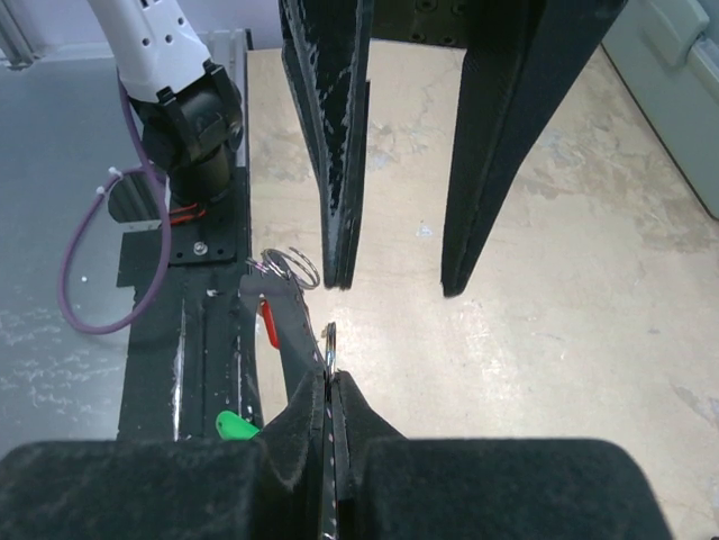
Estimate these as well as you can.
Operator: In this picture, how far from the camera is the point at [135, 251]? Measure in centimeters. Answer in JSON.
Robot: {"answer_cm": 48.0}
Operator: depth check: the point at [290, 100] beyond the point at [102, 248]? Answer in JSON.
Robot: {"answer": true}
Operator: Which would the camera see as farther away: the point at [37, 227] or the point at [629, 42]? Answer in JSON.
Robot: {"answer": "point at [629, 42]"}
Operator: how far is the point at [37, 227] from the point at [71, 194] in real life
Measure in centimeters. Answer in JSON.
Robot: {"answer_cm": 5.1}
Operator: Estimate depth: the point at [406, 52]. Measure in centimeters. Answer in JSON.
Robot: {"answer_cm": 68.0}
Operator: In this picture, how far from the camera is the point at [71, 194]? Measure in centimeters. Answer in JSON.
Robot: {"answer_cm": 51.8}
